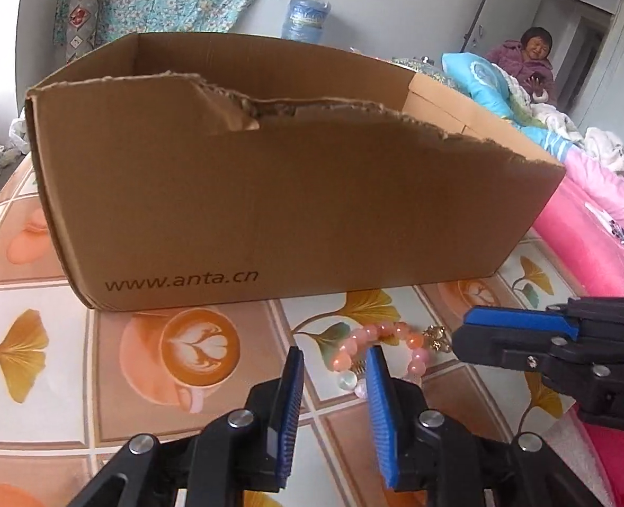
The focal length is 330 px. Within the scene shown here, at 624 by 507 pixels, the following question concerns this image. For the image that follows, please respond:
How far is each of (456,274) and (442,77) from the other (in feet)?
2.431

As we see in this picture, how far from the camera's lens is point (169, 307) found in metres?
0.154

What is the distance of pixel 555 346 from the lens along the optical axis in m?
0.092

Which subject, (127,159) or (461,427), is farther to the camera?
(127,159)

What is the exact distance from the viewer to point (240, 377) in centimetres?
13.9

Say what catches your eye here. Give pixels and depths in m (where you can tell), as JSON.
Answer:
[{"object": "person", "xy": [532, 62], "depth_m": 1.416}, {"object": "pink bed", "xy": [595, 231], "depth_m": 0.351}, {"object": "patterned tabletop", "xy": [64, 363], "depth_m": 0.115}, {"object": "cardboard box", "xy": [276, 199], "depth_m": 0.129}, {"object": "pink bead bracelet", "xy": [386, 332]}]

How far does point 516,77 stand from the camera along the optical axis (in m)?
1.487

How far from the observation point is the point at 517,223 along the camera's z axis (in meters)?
0.199

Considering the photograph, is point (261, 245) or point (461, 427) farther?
point (261, 245)

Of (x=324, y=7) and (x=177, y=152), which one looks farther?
(x=324, y=7)

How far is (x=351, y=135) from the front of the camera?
0.382 ft

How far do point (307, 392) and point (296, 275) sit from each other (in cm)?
6.0

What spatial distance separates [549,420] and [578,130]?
1224mm

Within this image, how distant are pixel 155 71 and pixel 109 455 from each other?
11.64 inches

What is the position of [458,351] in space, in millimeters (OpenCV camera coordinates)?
(67, 44, 132)

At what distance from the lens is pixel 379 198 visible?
0.145 m

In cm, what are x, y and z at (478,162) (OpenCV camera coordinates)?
(8.3, -4.8, 14.5)

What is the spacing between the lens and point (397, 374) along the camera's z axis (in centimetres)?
15.8
